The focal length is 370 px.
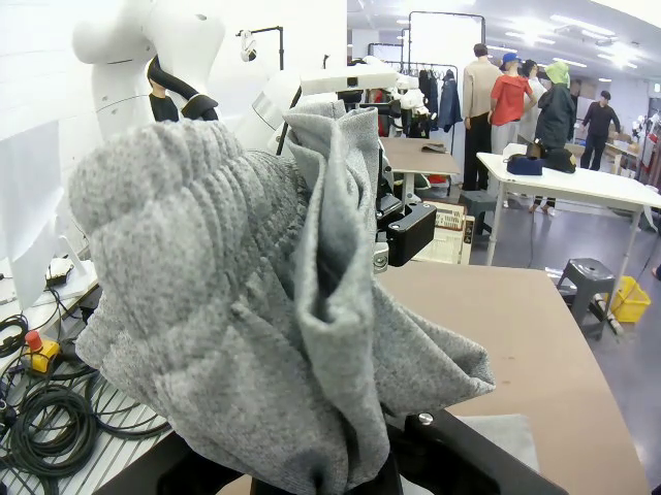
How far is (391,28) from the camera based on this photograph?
5.289 meters

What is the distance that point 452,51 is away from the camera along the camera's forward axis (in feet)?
12.276

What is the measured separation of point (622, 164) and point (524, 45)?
2.576m

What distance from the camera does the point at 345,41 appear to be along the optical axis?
11.871ft

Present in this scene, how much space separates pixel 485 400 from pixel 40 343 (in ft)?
2.912

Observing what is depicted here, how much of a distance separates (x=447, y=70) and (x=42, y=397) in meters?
4.293

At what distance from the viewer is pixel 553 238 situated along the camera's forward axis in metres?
3.047

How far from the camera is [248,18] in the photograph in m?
2.919

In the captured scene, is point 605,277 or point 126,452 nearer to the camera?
point 126,452

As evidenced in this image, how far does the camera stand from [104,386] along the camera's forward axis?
64.2 cm

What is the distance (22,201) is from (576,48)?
690.7 cm

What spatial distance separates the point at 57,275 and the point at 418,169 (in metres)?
1.832

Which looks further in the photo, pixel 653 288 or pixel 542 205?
pixel 542 205

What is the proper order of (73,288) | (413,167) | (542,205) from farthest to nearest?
(542,205) → (413,167) → (73,288)

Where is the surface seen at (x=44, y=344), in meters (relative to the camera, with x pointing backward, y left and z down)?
(-0.669, 0.661, 0.205)

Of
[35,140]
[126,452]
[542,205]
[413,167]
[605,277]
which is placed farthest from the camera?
[542,205]

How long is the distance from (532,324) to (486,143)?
3.550 metres

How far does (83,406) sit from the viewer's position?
554mm

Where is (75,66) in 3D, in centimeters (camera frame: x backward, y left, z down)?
(-222.2, 204.3, -152.8)

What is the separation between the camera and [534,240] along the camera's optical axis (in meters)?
3.027

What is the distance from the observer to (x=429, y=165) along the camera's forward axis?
2.146m

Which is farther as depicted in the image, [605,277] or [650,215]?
[650,215]

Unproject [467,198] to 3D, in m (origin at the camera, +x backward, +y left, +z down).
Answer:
(-2.764, -1.068, -0.453)
